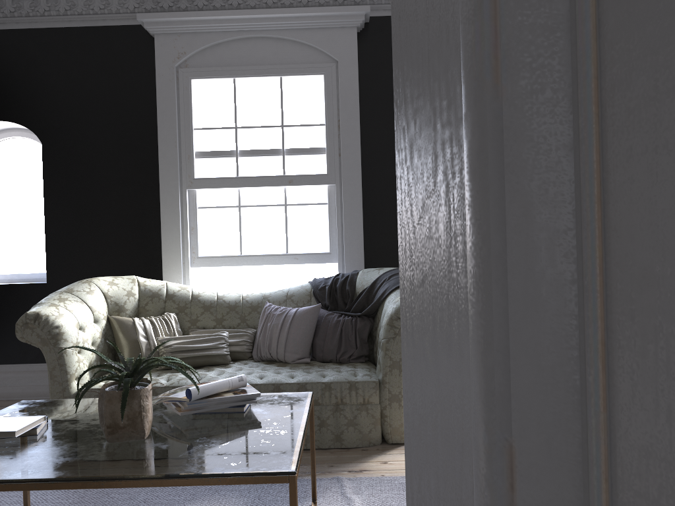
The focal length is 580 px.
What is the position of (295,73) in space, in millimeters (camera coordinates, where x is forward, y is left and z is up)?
(5334, 382, 1746)

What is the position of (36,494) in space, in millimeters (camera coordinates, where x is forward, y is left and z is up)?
(3132, 1613, -1232)

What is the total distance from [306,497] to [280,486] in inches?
8.2

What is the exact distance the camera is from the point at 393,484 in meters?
3.11

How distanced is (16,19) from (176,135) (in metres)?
1.87

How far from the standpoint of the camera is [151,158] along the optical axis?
215 inches

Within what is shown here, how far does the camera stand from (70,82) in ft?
17.9

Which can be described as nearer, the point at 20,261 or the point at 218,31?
the point at 218,31

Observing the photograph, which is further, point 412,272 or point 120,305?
point 120,305

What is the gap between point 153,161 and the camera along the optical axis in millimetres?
5458

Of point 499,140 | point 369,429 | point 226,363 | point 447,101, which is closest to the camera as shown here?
point 499,140

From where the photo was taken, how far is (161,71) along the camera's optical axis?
5.31 meters

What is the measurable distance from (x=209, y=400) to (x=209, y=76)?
3.73 meters

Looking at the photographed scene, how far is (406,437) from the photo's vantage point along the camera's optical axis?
0.93ft

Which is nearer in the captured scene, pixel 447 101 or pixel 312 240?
pixel 447 101

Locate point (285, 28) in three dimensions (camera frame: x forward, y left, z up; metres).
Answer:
(5.29, 0.47, 2.14)

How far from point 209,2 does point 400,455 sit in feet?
14.2

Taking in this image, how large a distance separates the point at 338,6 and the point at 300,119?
1.11 m

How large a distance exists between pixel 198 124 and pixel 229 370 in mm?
2431

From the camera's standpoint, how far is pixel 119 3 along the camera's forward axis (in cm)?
542

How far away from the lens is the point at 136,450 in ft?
6.73

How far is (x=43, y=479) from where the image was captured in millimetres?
1807

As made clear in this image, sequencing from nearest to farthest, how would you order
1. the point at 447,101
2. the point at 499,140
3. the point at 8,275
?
the point at 499,140 → the point at 447,101 → the point at 8,275
